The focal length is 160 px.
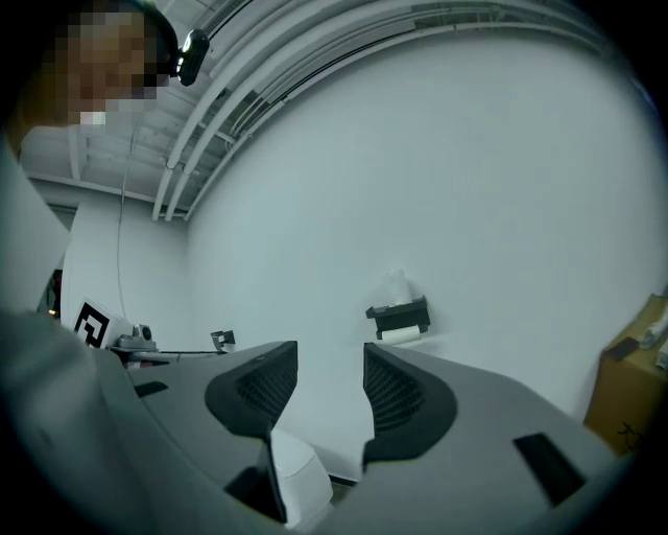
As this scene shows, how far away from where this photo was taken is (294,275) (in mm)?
719

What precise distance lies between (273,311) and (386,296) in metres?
0.566

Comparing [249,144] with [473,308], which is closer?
[473,308]

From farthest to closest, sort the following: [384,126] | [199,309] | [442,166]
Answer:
[199,309] → [384,126] → [442,166]

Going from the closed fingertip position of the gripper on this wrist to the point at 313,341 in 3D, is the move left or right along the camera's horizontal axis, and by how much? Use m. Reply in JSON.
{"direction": "left", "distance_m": 0.078}

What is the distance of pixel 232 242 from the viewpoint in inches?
40.90

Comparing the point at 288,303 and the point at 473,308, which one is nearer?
the point at 473,308

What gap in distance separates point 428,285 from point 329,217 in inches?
18.28

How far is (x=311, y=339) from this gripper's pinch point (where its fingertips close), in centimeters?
61.2

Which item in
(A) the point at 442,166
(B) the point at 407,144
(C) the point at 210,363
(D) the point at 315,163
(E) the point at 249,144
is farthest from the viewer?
(E) the point at 249,144

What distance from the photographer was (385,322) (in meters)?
0.509

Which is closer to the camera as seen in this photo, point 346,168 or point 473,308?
point 473,308

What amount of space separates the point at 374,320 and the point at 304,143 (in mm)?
994

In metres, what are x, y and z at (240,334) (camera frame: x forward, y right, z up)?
(0.919, -0.622, -0.474)

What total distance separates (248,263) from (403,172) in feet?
3.098

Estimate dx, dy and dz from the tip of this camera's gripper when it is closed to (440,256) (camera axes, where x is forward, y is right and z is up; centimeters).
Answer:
(34.4, 35.4, 7.8)

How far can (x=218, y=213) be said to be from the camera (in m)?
1.241

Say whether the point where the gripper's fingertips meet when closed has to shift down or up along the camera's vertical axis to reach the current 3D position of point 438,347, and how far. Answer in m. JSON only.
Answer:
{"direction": "down", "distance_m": 0.219}

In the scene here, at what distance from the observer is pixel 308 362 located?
2.118 feet

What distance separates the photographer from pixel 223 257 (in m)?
1.092

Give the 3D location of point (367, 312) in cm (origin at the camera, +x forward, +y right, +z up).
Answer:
(45.1, 10.3, -14.5)

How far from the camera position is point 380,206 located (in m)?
0.558

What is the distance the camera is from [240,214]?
102.0cm

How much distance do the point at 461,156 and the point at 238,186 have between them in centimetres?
144.7

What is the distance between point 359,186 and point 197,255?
6.087 ft

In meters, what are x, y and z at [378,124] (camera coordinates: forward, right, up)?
(0.582, 0.212, 0.655)

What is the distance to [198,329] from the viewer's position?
1.352m
